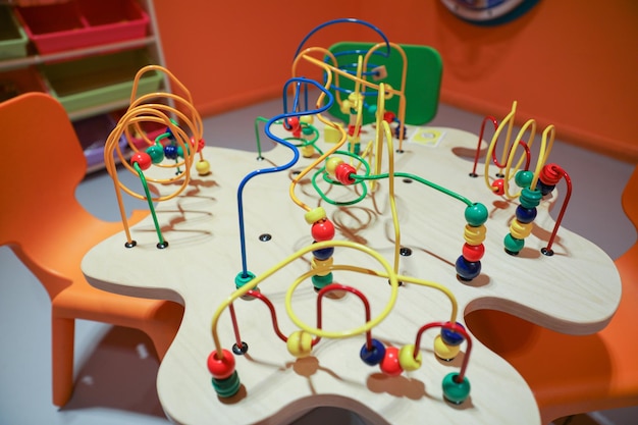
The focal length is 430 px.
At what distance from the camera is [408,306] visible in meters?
0.69

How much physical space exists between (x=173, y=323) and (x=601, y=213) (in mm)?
1692

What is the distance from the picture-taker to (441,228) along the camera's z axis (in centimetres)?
87

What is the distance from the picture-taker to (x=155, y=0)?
7.18ft

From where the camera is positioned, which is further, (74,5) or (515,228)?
(74,5)

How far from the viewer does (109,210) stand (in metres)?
1.84

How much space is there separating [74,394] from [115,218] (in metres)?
0.80

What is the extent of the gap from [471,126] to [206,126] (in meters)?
1.49

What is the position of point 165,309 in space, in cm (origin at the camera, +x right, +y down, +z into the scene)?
(-34, 21, 96)

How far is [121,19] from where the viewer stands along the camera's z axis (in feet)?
7.16

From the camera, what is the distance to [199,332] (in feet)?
2.17

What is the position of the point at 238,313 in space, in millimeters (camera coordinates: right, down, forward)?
(-127, 160, 691)

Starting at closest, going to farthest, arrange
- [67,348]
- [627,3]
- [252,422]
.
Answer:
[252,422] → [67,348] → [627,3]

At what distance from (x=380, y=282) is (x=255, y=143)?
1689mm

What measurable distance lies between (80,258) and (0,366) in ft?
1.45

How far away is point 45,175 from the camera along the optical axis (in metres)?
1.07

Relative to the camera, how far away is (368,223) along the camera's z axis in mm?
880

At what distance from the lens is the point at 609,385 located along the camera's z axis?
784 mm

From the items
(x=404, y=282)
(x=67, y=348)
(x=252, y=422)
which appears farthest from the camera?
(x=67, y=348)

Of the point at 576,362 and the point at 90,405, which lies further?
the point at 90,405

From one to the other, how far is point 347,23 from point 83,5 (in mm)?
1603

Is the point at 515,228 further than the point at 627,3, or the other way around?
the point at 627,3

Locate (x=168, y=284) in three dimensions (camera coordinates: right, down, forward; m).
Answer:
(-0.26, 0.12, 0.75)
